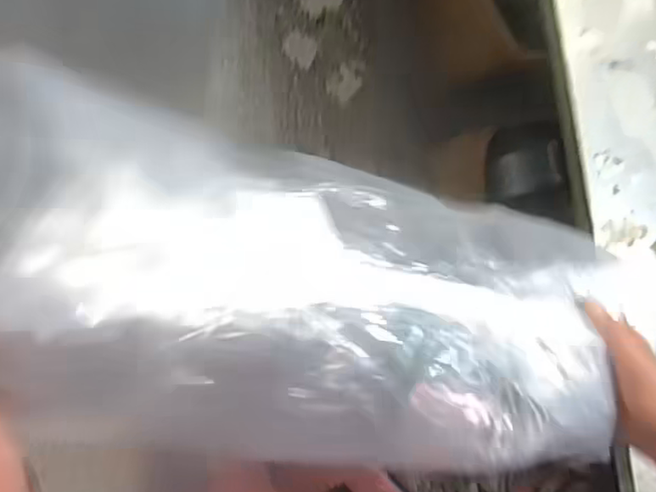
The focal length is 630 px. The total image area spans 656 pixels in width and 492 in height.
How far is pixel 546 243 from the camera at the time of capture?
0.509 m

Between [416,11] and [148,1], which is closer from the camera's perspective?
[148,1]

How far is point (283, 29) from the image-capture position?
125.0cm

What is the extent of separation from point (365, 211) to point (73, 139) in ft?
0.622

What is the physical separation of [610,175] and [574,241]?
0.721 feet

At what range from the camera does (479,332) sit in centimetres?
41.8

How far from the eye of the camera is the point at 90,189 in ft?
0.967

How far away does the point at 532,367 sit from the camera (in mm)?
445

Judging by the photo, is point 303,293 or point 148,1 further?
point 148,1

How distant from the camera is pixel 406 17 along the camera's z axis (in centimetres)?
128.8

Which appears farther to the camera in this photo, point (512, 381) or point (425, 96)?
point (425, 96)

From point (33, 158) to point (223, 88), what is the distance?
96.5 cm

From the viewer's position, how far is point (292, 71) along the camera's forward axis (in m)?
1.263

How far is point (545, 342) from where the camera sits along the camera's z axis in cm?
44.8

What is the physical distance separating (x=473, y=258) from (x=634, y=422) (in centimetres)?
17.1

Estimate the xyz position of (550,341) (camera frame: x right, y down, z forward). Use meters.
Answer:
(0.150, 0.066, 0.450)

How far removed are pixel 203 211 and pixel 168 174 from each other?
2.7cm

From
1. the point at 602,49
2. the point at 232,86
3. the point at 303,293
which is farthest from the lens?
the point at 232,86

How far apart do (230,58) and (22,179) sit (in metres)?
1.001

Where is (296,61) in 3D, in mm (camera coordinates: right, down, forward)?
(-66, -364, 1262)

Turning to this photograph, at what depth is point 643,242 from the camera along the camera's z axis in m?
0.696

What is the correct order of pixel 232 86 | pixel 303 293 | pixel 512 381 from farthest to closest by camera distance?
pixel 232 86
pixel 512 381
pixel 303 293

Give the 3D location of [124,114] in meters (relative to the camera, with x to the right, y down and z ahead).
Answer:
(-0.112, -0.072, 0.338)
